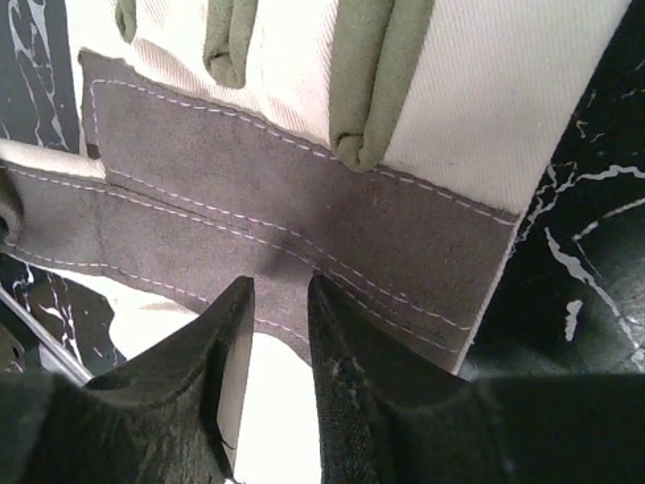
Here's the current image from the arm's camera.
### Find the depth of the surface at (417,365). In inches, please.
3.4 inches

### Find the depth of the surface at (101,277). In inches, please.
7.3 inches

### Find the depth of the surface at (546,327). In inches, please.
4.7 inches

